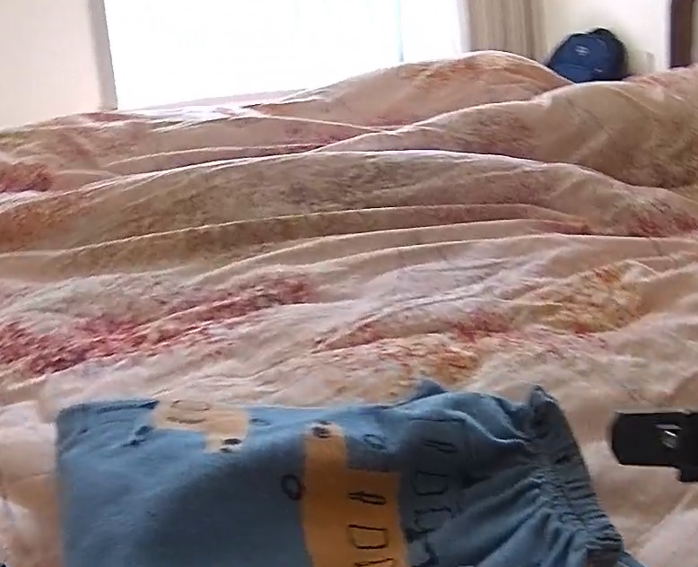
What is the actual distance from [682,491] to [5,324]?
17.98 inches

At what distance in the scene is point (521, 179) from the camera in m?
0.681

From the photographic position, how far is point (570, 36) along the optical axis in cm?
231.4

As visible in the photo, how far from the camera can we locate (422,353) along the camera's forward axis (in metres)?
0.377

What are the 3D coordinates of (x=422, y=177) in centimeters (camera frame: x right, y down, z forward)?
(7.6, -10.9, 67.5)

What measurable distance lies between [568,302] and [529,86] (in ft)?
2.999

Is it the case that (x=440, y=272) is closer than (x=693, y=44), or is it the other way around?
(x=440, y=272)

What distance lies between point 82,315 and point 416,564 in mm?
361

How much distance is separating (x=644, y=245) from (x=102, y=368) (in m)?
0.448

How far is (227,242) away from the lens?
1.944ft

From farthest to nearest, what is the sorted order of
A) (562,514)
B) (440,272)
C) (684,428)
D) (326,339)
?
1. (440,272)
2. (326,339)
3. (562,514)
4. (684,428)

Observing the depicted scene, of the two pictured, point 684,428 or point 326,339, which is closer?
point 684,428

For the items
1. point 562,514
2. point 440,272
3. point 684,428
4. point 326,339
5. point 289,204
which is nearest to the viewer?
point 684,428

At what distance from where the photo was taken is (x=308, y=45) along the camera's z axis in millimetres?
2690

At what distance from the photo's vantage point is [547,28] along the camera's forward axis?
103.66 inches

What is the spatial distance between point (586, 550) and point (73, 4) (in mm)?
2571

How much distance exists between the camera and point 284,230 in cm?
60.7

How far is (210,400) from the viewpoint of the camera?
0.352 meters

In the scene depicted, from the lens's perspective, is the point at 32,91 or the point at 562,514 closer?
the point at 562,514

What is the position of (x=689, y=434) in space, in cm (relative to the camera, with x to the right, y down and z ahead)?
(10.2, 3.9, 17.5)

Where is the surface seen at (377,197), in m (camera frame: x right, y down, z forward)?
(0.029, -0.085, 0.654)

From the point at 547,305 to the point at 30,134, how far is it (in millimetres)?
930

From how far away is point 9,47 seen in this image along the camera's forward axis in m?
2.184
